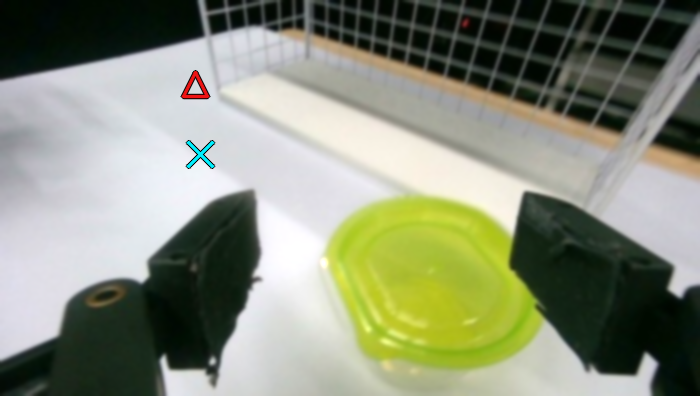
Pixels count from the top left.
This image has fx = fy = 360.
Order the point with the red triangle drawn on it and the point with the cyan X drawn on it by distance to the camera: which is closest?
Closer: the point with the cyan X drawn on it
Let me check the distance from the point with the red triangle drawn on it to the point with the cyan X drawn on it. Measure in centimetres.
Around 16.5 cm, point to point.
